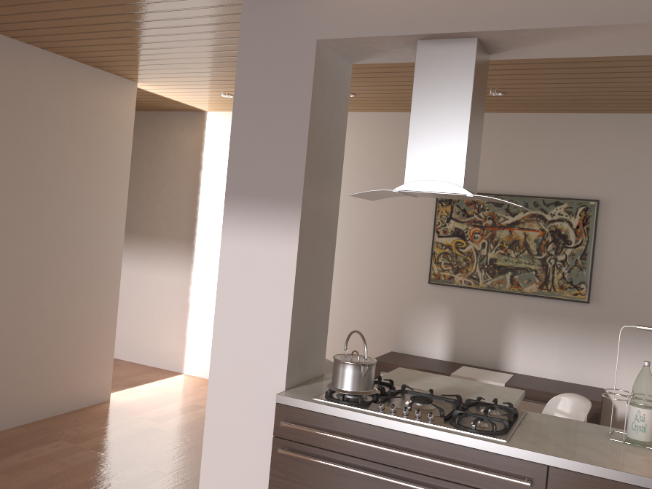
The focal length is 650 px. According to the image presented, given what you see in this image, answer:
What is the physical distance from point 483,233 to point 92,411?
3.48 m

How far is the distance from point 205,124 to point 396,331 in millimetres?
2862

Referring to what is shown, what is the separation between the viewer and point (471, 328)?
5404 mm

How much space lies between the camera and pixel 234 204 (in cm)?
294

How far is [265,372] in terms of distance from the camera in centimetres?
285

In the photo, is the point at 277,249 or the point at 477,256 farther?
the point at 477,256

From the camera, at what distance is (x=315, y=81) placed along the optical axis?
2795 mm

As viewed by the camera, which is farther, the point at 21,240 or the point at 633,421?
the point at 21,240

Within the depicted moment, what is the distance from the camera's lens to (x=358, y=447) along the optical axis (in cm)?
258

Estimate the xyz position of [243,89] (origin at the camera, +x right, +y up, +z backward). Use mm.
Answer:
(-374, 705, -2924)

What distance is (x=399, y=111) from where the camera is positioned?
5646 mm

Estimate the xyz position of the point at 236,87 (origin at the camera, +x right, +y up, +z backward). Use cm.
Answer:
(-41, 72, -294)

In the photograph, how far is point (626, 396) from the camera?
2.59 metres

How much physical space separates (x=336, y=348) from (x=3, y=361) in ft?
9.05

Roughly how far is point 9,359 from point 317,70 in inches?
126

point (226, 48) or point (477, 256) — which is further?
point (477, 256)

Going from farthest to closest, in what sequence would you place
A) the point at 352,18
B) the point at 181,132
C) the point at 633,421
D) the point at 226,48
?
the point at 181,132 → the point at 226,48 → the point at 352,18 → the point at 633,421

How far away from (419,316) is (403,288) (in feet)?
0.91

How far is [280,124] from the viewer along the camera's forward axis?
284 centimetres

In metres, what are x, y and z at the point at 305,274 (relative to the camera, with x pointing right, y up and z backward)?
(-0.09, -0.13, -2.89)

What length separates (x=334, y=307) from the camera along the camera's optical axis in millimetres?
5937

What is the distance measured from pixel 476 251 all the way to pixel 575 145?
3.72 ft

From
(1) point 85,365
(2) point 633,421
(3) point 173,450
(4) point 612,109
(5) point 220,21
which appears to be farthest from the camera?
(1) point 85,365
